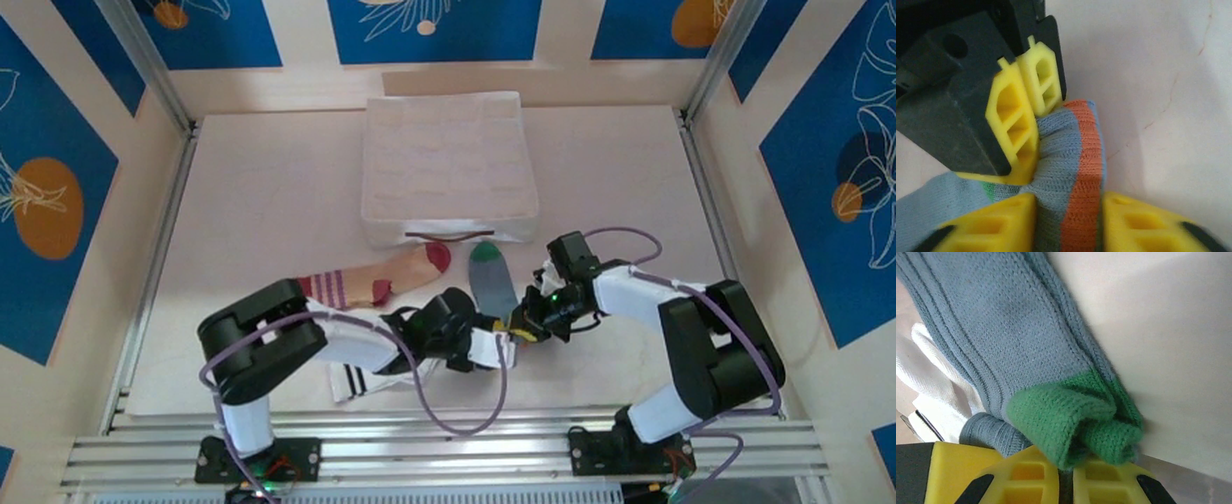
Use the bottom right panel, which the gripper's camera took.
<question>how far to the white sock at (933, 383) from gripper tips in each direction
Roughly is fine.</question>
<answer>left: 96 millimetres, up: 2 millimetres, forward: 61 millimetres</answer>
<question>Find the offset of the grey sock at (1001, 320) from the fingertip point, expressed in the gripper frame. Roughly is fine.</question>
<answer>left: 27 millimetres, up: 55 millimetres, forward: 17 millimetres</answer>
